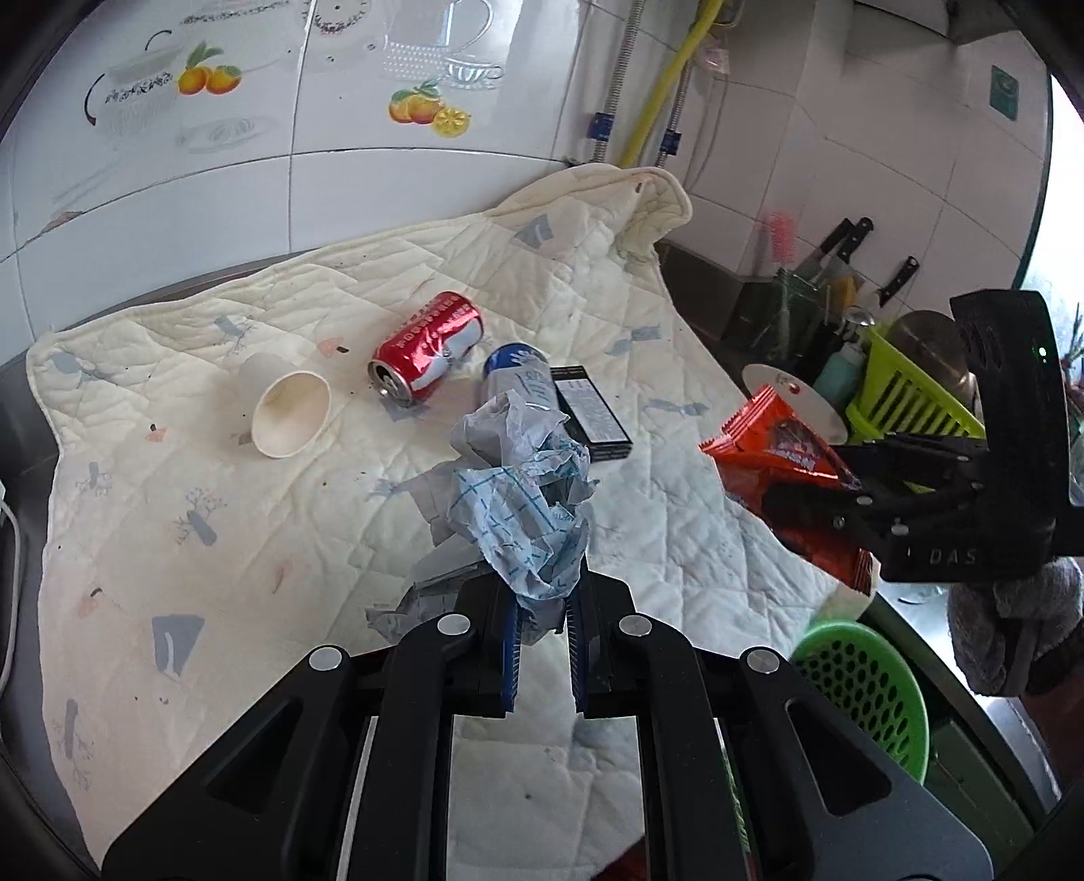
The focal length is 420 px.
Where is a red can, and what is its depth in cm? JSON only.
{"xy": [408, 365], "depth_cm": 33.5}
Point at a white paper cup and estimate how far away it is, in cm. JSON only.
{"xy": [288, 402], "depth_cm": 32.0}
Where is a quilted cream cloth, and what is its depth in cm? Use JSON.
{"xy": [201, 561], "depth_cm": 20.4}
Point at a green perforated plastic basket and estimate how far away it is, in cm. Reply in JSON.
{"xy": [852, 665], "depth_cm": 32.0}
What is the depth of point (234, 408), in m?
0.31
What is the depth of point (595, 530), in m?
0.31
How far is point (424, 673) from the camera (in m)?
0.06
